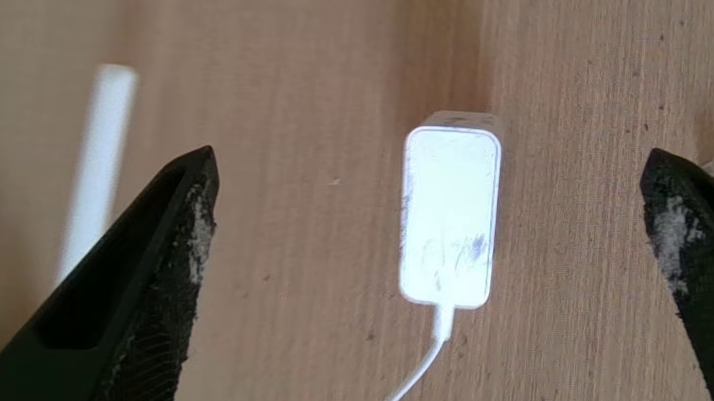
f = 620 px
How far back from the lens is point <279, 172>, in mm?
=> 245
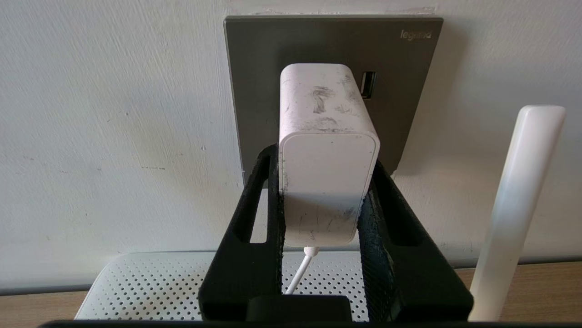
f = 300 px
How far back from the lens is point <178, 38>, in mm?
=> 124
